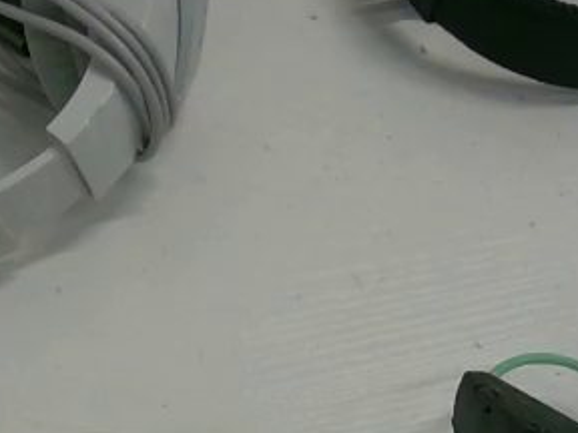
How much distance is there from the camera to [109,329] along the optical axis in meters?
0.259

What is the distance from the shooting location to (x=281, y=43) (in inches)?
14.25

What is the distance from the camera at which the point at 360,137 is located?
32.4cm

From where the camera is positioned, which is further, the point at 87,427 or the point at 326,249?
the point at 326,249

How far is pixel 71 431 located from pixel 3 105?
6.06 inches

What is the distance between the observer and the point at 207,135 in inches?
12.65

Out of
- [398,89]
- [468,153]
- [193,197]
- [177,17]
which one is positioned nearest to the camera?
[177,17]

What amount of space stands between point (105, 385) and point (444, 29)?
0.229 m

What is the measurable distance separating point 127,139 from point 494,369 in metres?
0.142

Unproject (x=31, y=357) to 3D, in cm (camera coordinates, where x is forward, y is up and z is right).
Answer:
(25.0, -4.6, -8.5)

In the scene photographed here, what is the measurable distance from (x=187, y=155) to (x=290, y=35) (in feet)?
0.286

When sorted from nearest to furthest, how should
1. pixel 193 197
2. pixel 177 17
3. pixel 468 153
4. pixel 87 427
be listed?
pixel 87 427, pixel 177 17, pixel 193 197, pixel 468 153

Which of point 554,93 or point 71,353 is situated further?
point 554,93

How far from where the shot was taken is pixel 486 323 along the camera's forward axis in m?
0.268

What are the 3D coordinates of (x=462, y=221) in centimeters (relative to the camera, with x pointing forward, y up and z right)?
(29.7, -0.2, 6.4)

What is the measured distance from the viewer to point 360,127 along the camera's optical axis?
32.8cm

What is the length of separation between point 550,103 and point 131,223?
0.183 meters

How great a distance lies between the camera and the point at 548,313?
0.271 m

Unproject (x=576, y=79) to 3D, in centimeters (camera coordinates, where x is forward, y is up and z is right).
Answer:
(34.0, 5.6, 11.9)

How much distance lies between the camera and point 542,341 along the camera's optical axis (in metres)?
0.264

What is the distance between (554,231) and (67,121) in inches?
7.01

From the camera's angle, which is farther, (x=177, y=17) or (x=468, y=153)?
(x=468, y=153)

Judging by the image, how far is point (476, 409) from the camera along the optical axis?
134 millimetres
